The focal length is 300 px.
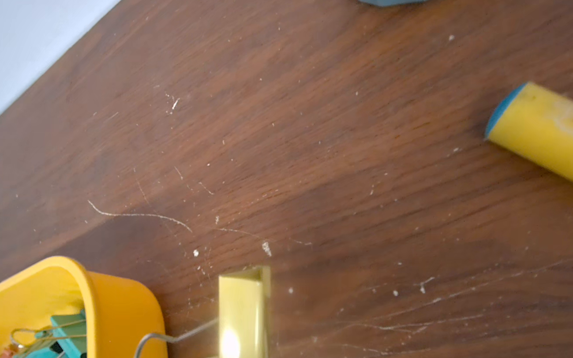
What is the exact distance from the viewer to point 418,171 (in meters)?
0.17

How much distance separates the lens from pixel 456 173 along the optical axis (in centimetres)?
16.4

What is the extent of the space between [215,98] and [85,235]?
0.590 feet

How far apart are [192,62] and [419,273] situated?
251mm

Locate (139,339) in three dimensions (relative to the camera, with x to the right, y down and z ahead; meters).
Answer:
(-0.089, 0.090, 0.161)

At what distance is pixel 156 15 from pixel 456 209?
34.8cm

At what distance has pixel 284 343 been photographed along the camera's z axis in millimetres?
163

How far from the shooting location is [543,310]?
0.432ft

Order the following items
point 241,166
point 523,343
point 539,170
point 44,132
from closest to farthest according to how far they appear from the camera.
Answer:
point 523,343 < point 539,170 < point 241,166 < point 44,132

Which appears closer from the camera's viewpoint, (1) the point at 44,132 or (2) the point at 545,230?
(2) the point at 545,230

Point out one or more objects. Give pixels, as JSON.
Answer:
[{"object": "yellow binder clip", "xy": [239, 333]}]

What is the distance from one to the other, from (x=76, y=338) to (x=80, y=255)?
0.285 feet

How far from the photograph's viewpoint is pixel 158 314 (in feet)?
0.61

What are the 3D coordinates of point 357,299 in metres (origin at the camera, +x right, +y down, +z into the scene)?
(0.038, 0.061, 0.159)

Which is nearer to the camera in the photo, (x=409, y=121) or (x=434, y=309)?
(x=434, y=309)

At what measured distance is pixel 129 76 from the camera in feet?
1.07

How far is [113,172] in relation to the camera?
0.28m

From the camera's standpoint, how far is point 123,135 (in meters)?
0.29
